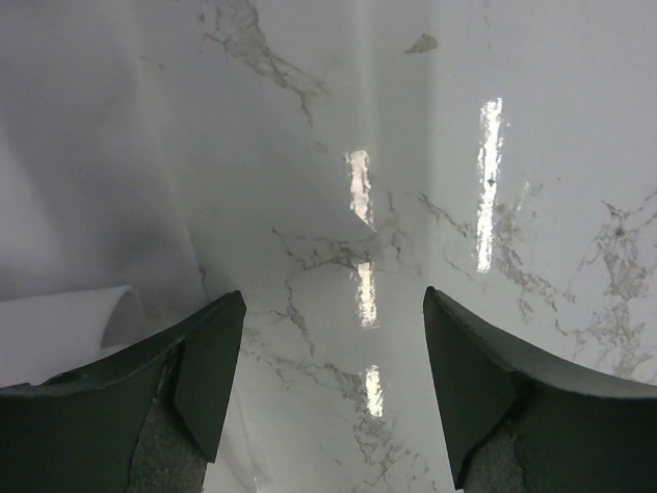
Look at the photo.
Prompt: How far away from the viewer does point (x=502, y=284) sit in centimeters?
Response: 19.2 cm

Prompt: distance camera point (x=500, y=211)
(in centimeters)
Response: 17.5 cm

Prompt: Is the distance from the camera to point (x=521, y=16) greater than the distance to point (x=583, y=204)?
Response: no

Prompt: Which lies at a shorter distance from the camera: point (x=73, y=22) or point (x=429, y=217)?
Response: point (x=73, y=22)

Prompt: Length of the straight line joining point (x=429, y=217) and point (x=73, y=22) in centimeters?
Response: 13.2 cm

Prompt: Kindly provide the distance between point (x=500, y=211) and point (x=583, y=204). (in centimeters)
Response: 4.8 cm

